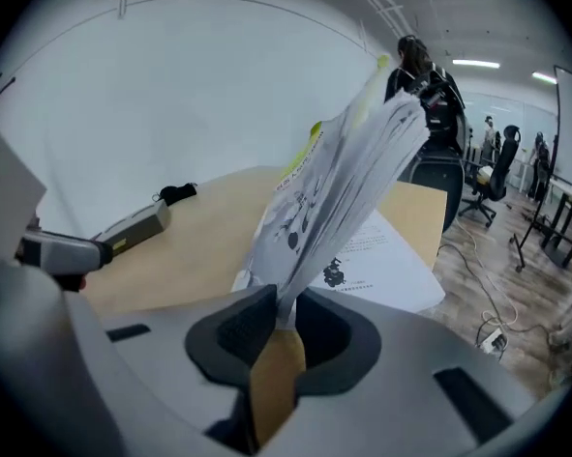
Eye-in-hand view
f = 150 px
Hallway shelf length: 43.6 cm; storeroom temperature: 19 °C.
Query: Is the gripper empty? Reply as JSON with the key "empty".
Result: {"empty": false}
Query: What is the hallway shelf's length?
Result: 43.6 cm
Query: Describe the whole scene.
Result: A gripper with black fingertips is lifting pages above a light brown table, with more printed paper lying beneath them. A gray box and a small black object sit on the table near a white wall. In the background, people, office chairs and cables on a wood-look floor can be seen.
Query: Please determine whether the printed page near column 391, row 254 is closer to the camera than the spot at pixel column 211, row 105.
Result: yes
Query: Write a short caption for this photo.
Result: A gripper holds up a bundle of printed pages over a table in an office-like room.
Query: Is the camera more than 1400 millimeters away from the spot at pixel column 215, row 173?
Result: no
